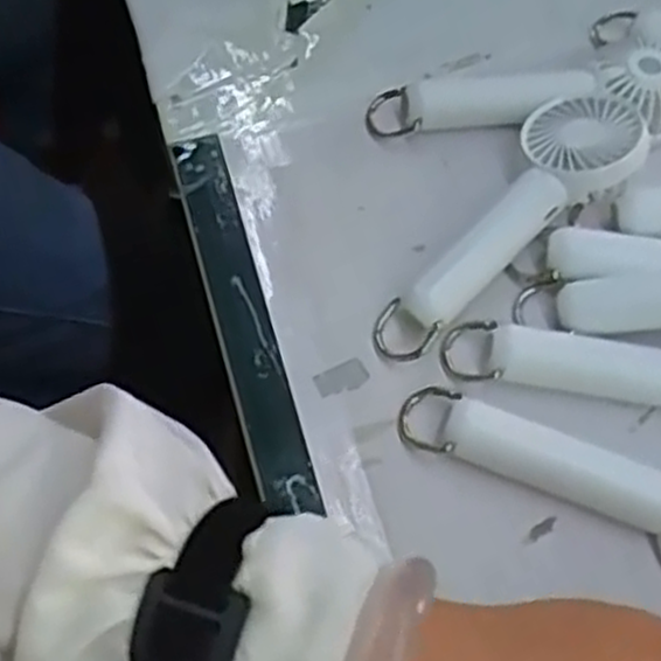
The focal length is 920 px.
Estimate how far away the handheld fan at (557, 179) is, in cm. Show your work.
Opposite edges: (374, 335), (638, 110)
Physical span ≈ 16.1 cm
Span in pixels = √((638 − 374)² + (335 − 110)²) = 347 px
Distance = focal length × physical span / span in pixels = 920 × 16.1 / 347 = 42.7 cm
